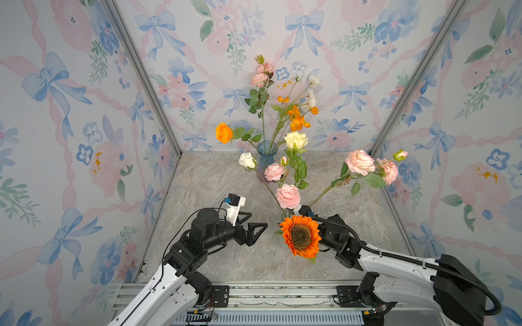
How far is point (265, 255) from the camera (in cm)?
85.6
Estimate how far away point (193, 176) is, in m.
1.117
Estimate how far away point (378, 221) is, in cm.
95.5
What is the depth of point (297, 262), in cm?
83.9
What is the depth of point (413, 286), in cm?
54.8
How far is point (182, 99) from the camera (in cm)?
100.3
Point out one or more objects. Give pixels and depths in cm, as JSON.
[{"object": "large orange ranunculus stem", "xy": [224, 133], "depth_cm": 71.9}, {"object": "pink rose flower stem", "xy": [257, 96], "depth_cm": 87.8}, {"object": "white flower stem", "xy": [307, 97], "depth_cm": 88.5}, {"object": "orange poppy flower stem", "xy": [294, 121], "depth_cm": 83.1}]
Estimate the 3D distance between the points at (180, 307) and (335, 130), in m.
1.064
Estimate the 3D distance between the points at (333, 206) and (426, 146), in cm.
46.9
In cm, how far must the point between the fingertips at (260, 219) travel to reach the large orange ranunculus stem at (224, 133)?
32.3
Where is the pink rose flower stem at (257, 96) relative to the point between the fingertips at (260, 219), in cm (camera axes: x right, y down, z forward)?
-1.5, -48.6, 19.3
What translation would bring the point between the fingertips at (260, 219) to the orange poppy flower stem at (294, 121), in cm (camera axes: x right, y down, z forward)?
14.0, -36.7, 14.6
